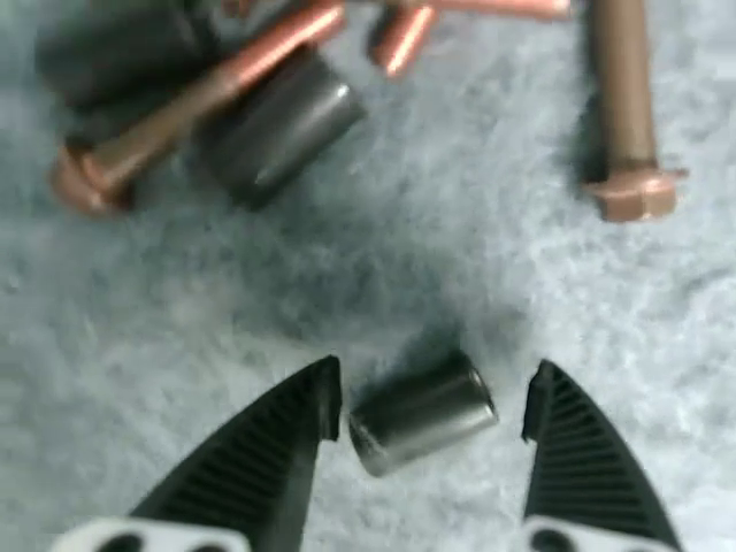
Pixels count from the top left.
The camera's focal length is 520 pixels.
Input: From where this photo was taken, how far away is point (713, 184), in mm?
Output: 116 mm
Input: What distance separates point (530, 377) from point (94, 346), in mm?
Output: 111 mm
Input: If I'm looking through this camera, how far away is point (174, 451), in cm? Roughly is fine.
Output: 14 cm
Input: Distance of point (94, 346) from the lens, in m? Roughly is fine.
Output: 0.13 m
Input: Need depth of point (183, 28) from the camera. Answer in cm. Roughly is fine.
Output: 10 cm
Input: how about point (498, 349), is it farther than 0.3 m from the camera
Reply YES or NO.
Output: NO
